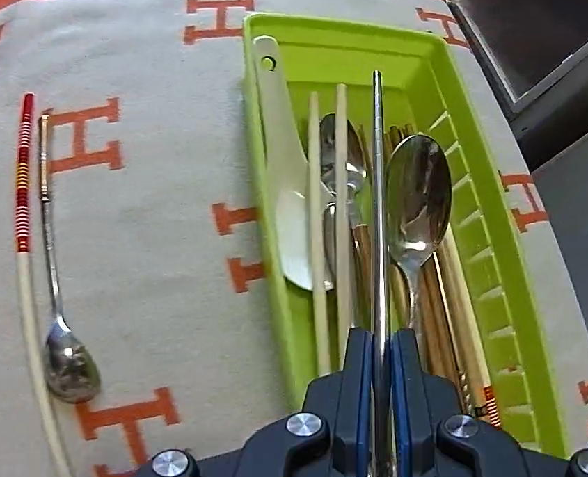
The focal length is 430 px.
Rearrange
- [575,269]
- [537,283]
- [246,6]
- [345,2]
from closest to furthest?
[537,283] < [246,6] < [345,2] < [575,269]

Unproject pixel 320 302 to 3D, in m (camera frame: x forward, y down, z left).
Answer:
(0.184, 0.028, -0.011)

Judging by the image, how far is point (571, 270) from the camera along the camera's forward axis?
0.569 metres

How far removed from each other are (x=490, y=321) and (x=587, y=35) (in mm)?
511

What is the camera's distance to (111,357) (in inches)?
6.75

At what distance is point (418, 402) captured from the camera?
8.3 centimetres

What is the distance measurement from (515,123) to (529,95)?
65 millimetres

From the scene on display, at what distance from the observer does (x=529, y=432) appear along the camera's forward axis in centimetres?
17.1

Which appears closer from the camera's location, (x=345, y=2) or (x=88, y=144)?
(x=88, y=144)

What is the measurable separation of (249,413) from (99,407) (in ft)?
0.221

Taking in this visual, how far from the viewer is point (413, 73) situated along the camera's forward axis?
242 millimetres

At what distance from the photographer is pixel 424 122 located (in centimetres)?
24.1

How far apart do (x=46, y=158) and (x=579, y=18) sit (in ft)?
2.114

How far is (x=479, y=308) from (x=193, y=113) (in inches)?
7.21

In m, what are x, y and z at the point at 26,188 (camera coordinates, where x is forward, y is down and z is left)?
(0.185, -0.024, 0.136)

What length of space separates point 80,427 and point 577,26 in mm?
690

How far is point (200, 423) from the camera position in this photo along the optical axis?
0.170m

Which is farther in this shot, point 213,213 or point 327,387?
point 213,213

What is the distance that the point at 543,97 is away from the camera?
1.808 ft

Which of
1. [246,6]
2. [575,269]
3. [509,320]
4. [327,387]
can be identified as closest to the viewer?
[327,387]

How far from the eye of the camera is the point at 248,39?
185 mm

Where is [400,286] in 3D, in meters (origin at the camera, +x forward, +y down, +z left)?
(0.202, 0.024, -0.051)

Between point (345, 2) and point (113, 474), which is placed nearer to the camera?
point (113, 474)
